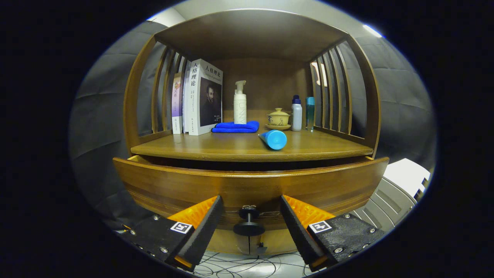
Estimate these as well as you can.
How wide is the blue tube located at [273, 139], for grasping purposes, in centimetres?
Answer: around 3.5 centimetres
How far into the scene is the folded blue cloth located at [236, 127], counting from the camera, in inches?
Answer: around 14.5 inches
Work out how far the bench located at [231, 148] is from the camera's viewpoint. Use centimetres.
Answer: around 20.9 centimetres
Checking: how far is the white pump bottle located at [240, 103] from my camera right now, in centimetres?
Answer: around 39.5 centimetres
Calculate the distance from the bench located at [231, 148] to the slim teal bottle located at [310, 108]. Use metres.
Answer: around 0.355 metres
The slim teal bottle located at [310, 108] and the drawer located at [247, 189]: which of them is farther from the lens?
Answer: the slim teal bottle
